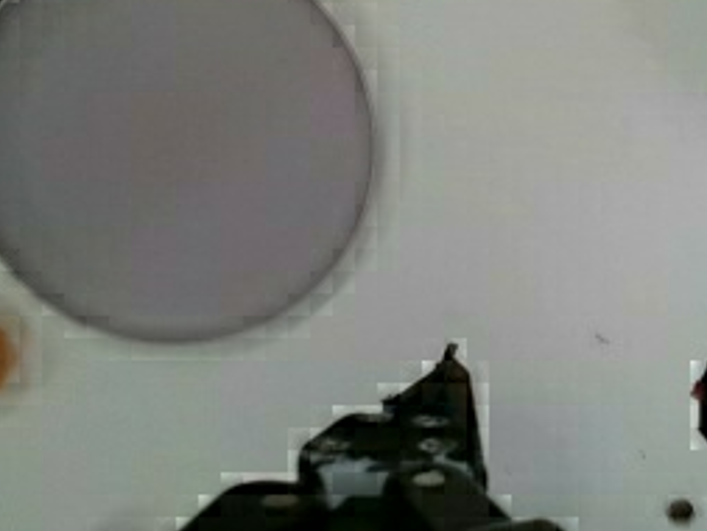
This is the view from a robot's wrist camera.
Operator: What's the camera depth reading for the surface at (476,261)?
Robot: 520 millimetres.
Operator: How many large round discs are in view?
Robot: Just one
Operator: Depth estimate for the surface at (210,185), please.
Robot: 512 millimetres.
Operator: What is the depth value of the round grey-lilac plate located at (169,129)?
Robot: 510 millimetres.
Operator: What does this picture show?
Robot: A dark gripper reaches in from the bottom over a pale surface, with a large round greyish disc at the upper left, a blurry orange thing at the left edge and small dark things at the lower right.
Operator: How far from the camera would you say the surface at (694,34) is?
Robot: 505 millimetres.
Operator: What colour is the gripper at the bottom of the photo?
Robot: The gripper is mostly black.
